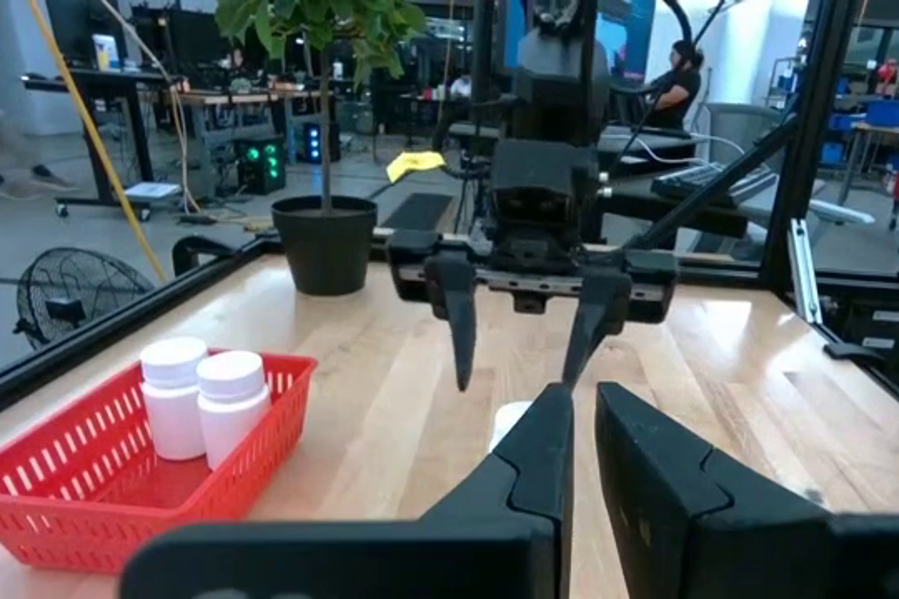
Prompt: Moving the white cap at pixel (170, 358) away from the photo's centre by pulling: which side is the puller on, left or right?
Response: left

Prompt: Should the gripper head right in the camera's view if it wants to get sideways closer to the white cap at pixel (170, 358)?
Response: no

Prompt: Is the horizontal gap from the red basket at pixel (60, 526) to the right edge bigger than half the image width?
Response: yes

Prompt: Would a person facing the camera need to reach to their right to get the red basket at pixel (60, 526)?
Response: yes

